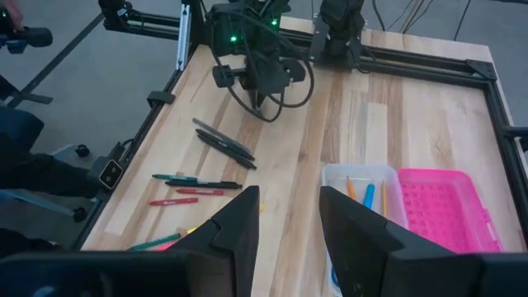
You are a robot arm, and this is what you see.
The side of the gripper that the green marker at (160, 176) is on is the left.
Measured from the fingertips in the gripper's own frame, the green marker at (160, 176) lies 20.8 cm to the left, 17.0 cm down and 35.9 cm forward.
